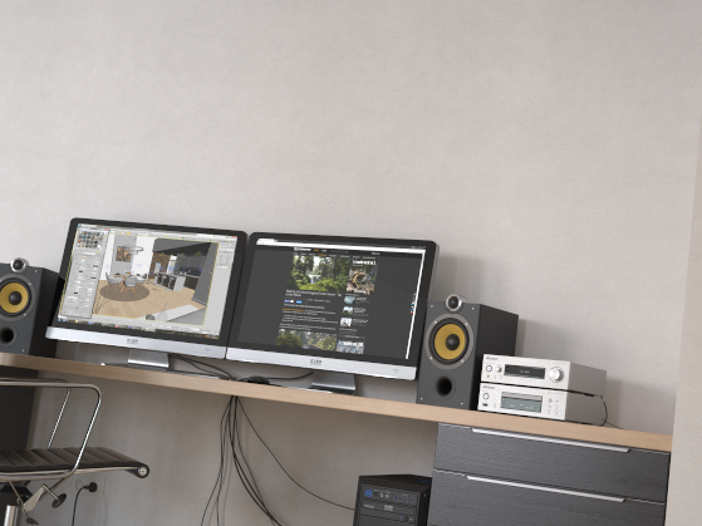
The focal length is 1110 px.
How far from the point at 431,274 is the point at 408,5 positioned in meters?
1.03

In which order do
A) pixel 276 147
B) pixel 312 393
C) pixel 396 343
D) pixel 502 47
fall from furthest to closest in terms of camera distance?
pixel 276 147, pixel 502 47, pixel 396 343, pixel 312 393

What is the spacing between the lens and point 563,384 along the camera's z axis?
3195 mm

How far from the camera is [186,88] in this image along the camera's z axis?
426cm

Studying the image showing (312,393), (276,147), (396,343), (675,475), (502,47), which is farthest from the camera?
(276,147)

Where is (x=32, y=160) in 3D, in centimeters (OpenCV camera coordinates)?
(-128, -41, 447)

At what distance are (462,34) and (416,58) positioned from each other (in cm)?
18

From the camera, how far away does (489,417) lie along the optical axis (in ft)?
9.91

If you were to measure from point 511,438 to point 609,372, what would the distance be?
66cm

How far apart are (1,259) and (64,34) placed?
0.95 meters

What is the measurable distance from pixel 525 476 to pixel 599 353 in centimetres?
71

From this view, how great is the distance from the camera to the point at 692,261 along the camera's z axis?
9.48ft

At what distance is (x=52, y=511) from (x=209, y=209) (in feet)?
4.20

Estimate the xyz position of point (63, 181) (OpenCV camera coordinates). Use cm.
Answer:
(-114, -32, 440)

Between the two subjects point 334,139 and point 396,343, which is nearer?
point 396,343

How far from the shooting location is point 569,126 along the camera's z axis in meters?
3.69

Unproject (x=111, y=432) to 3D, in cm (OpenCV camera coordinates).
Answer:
(-89, 63, 414)

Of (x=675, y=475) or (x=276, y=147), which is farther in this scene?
(x=276, y=147)

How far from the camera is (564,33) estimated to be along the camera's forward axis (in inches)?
147

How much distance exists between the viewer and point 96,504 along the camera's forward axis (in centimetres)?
411

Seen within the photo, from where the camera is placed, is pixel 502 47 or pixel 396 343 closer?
pixel 396 343

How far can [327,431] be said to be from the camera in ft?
12.5

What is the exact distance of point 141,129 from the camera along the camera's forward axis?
4304mm
